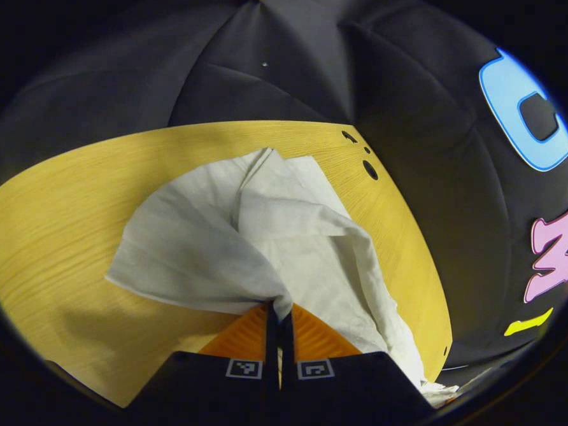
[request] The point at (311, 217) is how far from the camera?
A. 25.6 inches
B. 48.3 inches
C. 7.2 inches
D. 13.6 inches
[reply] C
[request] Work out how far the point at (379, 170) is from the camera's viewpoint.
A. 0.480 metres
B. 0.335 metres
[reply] A
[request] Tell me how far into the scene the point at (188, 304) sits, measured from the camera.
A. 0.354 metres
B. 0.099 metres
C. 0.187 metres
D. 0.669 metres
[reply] B
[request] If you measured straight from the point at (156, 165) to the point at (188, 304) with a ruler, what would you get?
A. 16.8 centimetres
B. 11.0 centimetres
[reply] B
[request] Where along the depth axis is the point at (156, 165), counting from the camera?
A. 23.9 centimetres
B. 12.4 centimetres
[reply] B
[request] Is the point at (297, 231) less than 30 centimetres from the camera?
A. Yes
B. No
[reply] A
